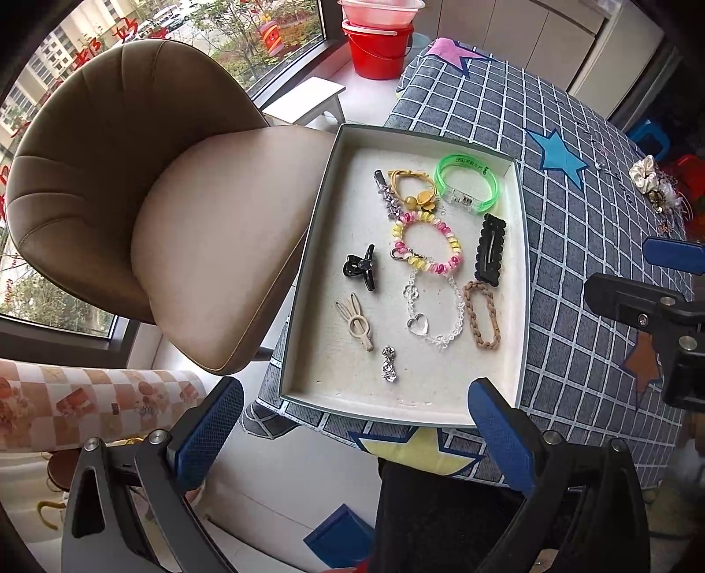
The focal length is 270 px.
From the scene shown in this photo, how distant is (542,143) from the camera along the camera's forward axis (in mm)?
299

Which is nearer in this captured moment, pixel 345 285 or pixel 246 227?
pixel 345 285

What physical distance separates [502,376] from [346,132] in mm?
315

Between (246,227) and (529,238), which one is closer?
(529,238)

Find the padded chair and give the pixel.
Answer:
[132,185]

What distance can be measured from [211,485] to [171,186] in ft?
3.26

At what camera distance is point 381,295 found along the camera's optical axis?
256 millimetres

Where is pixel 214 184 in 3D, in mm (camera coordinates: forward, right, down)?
(445, -276, -227)

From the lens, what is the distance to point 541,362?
239mm

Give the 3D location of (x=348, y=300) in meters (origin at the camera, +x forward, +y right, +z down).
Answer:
(0.257, -0.007, -0.001)

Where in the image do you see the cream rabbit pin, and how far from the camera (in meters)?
[355,321], 0.250 meters

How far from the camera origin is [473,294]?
253 millimetres

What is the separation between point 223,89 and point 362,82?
1052 mm

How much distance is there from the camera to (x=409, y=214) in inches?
10.39

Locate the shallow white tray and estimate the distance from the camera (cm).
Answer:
(309,247), 23.8 cm

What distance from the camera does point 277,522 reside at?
0.70 m

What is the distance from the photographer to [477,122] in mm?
307

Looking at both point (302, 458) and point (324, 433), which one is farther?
point (302, 458)

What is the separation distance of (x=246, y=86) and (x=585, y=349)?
50.82 inches

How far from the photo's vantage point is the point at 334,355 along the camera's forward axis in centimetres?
24.9
